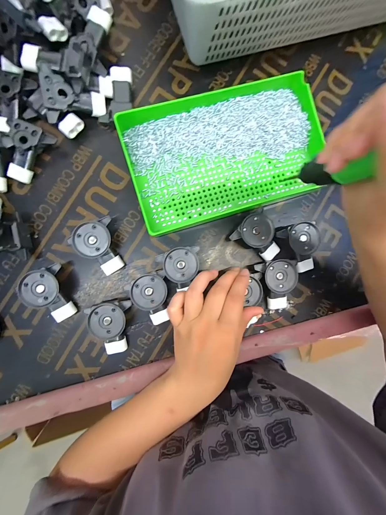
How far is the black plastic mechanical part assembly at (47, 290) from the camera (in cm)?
25.4
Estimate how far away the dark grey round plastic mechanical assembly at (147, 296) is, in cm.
26.7
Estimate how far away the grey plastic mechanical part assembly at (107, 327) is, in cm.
26.0
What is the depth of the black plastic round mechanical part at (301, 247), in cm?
28.7
